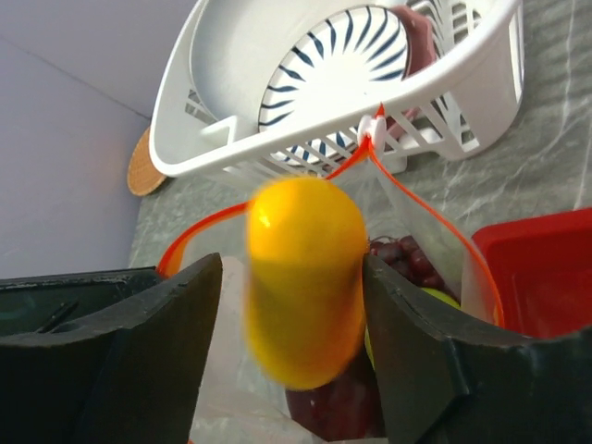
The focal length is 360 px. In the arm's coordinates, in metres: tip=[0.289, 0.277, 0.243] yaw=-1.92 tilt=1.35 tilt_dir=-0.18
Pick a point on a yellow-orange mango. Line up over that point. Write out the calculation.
Yellow-orange mango: pixel (305, 287)
Going straight down, the gripper lands at: (290, 265)
Offset right in the image ≈ 0.007 m
Offset up in the image ≈ -0.009 m
Image right, in the arm's axes = (cos(yaw), sin(yaw)) = (cos(-1.92), sin(-1.92)) = (-0.342, -0.940)
Image up, in the arm's axes = (-sin(yaw), cos(yaw)) = (0.940, -0.342)
Move = offset right × image right + offset up × image up = 0.007 × (-0.342, -0.940) + (-0.009) × (0.940, -0.342) = (-0.011, -0.004) m
Target = tip + move = (0.289, 0.277) + (-0.011, -0.004) = (0.278, 0.273) m
Distance to move = √((-0.011)² + (-0.004)²) = 0.012 m
Lined up before the move (within 0.02 m)? 0.012 < 0.02, so yes
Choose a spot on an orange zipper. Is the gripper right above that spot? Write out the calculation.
Orange zipper: pixel (190, 238)
Going straight down, the gripper lands at: (290, 265)
Offset right in the image ≈ -0.048 m
Offset up in the image ≈ 0.019 m
Image right, in the arm's axes = (cos(yaw), sin(yaw)) = (cos(-1.92), sin(-1.92)) = (-0.342, -0.940)
Image up, in the arm's axes = (-sin(yaw), cos(yaw)) = (0.940, -0.342)
Move = offset right × image right + offset up × image up = -0.048 × (-0.342, -0.940) + 0.019 × (0.940, -0.342) = (0.034, 0.039) m
Target = tip + move = (0.289, 0.277) + (0.034, 0.039) = (0.323, 0.316) m
Distance to move = √(0.034² + 0.039²) = 0.052 m
Lined up (within 0.02 m)? 0.052 ≥ 0.02, so no
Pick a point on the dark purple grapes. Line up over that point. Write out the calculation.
Dark purple grapes: pixel (398, 255)
Going straight down, the gripper lands at: (290, 265)
Offset right in the image ≈ -0.021 m, after correcting for the viewing angle (in raw pixels, the point is right of the landing spot)
Offset up in the image ≈ 0.050 m
Image right, in the arm's axes = (cos(yaw), sin(yaw)) = (cos(-1.92), sin(-1.92)) = (-0.342, -0.940)
Image up, in the arm's axes = (-sin(yaw), cos(yaw)) = (0.940, -0.342)
Move = offset right × image right + offset up × image up = -0.021 × (-0.342, -0.940) + 0.050 × (0.940, -0.342) = (0.054, 0.003) m
Target = tip + move = (0.289, 0.277) + (0.054, 0.003) = (0.343, 0.280) m
Distance to move = √(0.054² + 0.003²) = 0.054 m
Lined up before the move (within 0.02 m)? 0.054 ≥ 0.02, so no
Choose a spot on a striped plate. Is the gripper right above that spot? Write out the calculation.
Striped plate: pixel (342, 65)
Going straight down, the gripper lands at: (290, 265)
Offset right in the image ≈ -0.063 m, after correcting for the viewing angle (in raw pixels, the point is right of the landing spot)
Offset up in the image ≈ 0.287 m
Image right, in the arm's axes = (cos(yaw), sin(yaw)) = (cos(-1.92), sin(-1.92)) = (-0.342, -0.940)
Image up, in the arm's axes = (-sin(yaw), cos(yaw)) = (0.940, -0.342)
Move = offset right × image right + offset up × image up = -0.063 × (-0.342, -0.940) + 0.287 × (0.940, -0.342) = (0.291, -0.039) m
Target = tip + move = (0.289, 0.277) + (0.291, -0.039) = (0.580, 0.238) m
Distance to move = √(0.291² + (-0.039)²) = 0.294 m
Lined up (within 0.02 m)? 0.294 ≥ 0.02, so no
